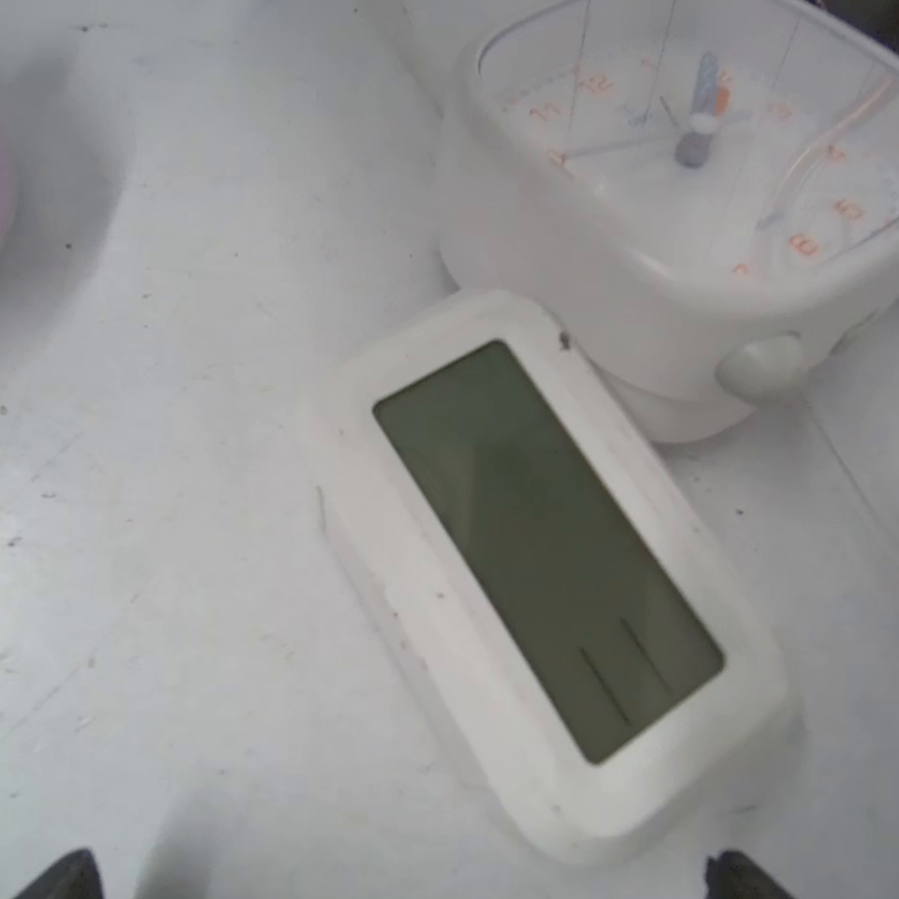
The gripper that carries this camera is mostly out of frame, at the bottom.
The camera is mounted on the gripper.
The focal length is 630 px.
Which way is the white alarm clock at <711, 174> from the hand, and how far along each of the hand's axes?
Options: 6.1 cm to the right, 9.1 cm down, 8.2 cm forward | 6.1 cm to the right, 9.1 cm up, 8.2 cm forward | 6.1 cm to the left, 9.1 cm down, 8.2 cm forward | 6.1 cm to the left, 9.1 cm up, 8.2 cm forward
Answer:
6.1 cm to the right, 9.1 cm up, 8.2 cm forward
